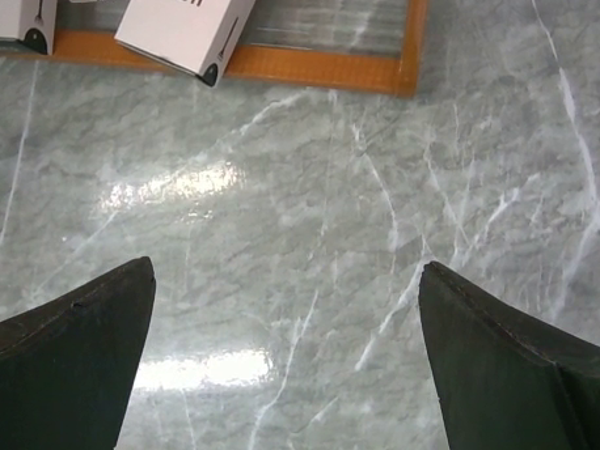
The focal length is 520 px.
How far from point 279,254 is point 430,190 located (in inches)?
4.19

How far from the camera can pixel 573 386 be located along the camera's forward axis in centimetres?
6.5

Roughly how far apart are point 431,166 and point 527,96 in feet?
0.238

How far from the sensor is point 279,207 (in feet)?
1.124

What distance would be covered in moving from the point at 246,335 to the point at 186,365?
0.160 ft

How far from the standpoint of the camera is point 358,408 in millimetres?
340

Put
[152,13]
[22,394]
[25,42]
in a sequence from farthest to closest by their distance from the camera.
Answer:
[25,42] > [152,13] > [22,394]

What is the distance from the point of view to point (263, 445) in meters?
0.352

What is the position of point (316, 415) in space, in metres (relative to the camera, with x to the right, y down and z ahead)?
(0.011, 0.127, 0.345)

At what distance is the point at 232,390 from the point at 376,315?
111mm

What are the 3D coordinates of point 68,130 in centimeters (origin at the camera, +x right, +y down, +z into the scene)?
(-16.5, -6.8, 36.5)

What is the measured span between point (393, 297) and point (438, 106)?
12.5 cm

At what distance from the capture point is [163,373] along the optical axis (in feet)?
1.185

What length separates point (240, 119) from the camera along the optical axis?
344 millimetres

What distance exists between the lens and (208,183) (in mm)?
350

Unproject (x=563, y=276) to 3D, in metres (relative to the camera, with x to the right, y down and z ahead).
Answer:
(0.163, 0.032, 0.317)

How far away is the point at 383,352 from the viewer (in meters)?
0.336

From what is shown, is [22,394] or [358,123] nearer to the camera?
[22,394]

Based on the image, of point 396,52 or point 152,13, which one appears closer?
point 152,13

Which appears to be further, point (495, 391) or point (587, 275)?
point (587, 275)

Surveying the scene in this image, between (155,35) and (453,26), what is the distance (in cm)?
18.3

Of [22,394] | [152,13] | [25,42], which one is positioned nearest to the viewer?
[22,394]

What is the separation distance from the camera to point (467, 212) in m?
0.324
